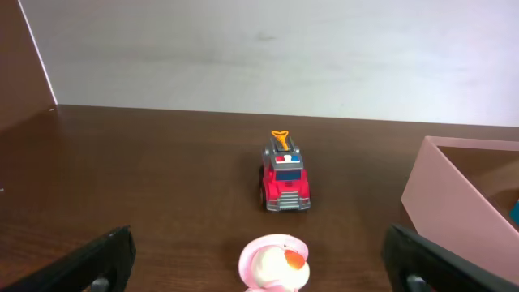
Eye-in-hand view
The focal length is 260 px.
Side offset from my fingertips to the duck seen at x=274, y=264 in centimetres? Return JSON. Use signs: + is right.
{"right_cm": 1.3}
What's the depth of the duck seen at x=274, y=264 in this frame in centimetres? Return JSON.
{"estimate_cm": 22.7}
From the wrist camera view, is the container seen at x=442, y=202 on the gripper's left side? Return JSON.
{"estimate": false}
What lateral correction lines the TCP up with the red fire truck seen at x=283, y=178 in centimetres? Return JSON. Positive means right.
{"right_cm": 2.9}
